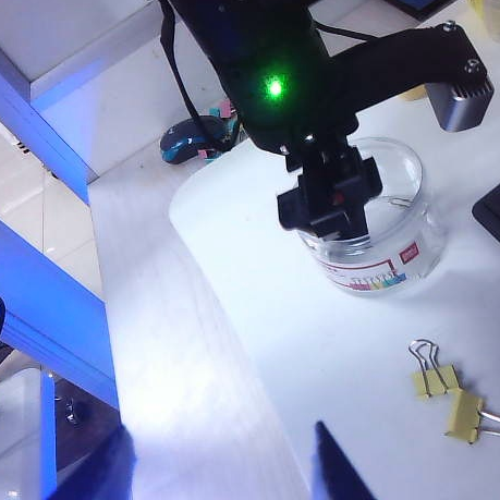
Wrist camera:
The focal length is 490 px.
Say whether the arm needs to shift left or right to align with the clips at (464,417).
right

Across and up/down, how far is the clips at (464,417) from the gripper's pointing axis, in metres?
right 0.115; down 0.153

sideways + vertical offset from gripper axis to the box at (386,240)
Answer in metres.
right 0.076; down 0.083

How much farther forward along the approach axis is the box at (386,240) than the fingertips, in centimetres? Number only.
20.4

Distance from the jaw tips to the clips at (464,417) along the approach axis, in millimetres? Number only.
127

